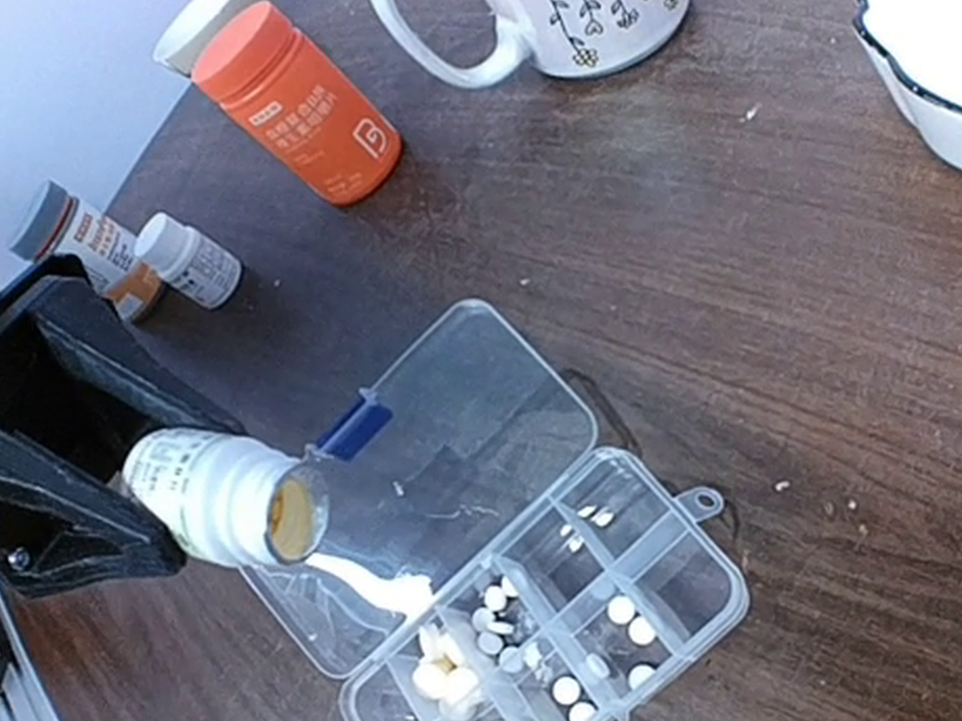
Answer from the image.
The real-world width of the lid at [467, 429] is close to 64 millimetres.
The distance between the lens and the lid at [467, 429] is 249 millimetres.
